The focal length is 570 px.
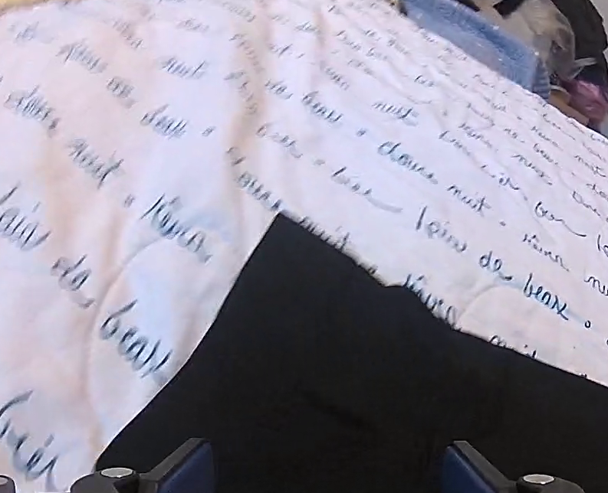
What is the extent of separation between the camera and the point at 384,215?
369 millimetres

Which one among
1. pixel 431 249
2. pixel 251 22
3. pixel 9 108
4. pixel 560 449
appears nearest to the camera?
pixel 560 449

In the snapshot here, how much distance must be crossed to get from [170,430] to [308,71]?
371 mm

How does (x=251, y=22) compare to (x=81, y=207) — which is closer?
(x=81, y=207)

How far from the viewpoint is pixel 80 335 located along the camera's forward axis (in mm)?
221

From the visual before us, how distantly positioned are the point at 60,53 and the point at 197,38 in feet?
0.42

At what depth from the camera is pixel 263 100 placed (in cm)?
42.7

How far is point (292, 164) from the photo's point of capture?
375mm

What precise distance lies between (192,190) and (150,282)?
0.07 metres

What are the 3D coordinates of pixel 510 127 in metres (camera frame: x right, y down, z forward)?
(0.228, -0.138, 0.603)

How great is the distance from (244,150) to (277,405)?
18.4 cm

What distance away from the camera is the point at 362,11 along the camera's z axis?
28.52 inches

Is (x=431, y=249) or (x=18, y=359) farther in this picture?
(x=431, y=249)

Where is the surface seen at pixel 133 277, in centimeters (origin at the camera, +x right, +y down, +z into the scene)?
(-7.9, 1.3, 25.7)

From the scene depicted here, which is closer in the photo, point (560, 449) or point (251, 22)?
point (560, 449)

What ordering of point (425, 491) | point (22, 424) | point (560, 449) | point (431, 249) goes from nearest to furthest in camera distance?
point (22, 424), point (425, 491), point (560, 449), point (431, 249)

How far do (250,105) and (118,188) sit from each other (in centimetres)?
13.5

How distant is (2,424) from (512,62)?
1.04 metres

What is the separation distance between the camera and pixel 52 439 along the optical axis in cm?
18.5

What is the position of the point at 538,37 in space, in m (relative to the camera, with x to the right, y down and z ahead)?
(0.842, -0.791, 1.883)

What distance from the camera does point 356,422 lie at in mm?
222

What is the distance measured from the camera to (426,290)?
1.073ft

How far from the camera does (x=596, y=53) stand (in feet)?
6.63
